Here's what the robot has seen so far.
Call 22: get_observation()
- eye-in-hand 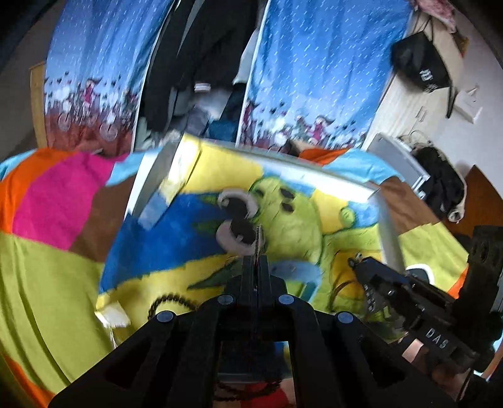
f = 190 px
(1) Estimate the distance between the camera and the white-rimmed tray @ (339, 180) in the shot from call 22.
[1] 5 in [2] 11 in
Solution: [2] 11 in
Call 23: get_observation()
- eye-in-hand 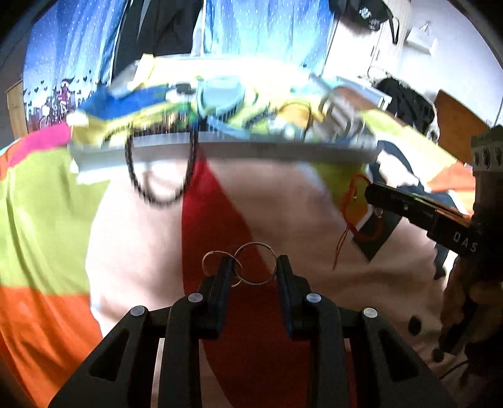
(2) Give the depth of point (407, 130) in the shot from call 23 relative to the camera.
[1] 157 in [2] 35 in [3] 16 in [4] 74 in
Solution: [3] 16 in
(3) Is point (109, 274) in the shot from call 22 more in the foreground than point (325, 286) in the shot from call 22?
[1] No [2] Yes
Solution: [2] Yes
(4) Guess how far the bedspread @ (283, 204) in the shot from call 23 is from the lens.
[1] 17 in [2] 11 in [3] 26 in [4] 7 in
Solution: [4] 7 in
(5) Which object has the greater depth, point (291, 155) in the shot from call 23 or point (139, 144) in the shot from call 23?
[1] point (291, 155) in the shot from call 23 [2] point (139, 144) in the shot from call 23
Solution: [1] point (291, 155) in the shot from call 23
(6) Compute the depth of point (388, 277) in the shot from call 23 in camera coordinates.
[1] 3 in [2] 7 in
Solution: [2] 7 in
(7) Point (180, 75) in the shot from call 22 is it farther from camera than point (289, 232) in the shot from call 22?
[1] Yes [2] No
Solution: [1] Yes
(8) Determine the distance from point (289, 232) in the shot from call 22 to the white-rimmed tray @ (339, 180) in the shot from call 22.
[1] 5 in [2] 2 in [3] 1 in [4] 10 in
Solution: [1] 5 in
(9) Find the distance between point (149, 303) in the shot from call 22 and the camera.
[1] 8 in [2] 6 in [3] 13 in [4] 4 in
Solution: [2] 6 in
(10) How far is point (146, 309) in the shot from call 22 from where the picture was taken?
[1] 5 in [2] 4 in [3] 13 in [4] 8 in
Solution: [1] 5 in
